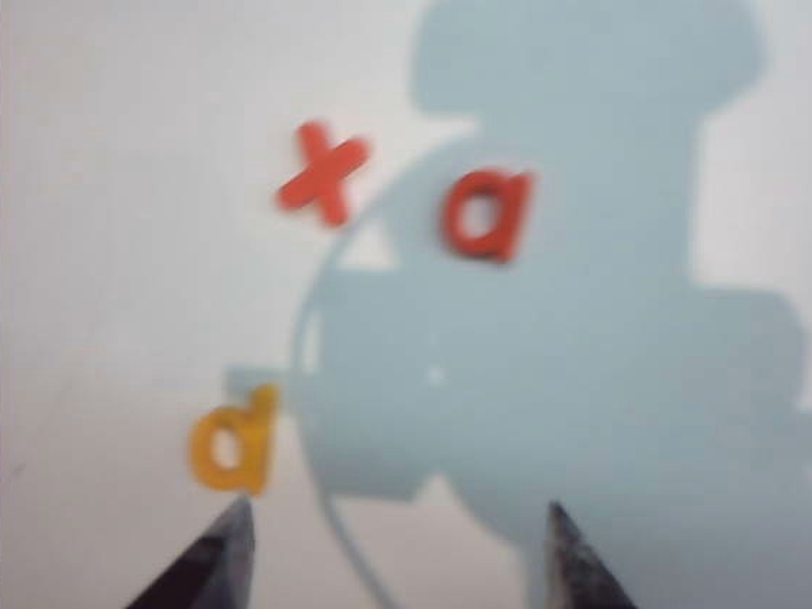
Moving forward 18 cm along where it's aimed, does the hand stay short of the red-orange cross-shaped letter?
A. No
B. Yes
A.
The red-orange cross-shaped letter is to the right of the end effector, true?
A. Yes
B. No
B.
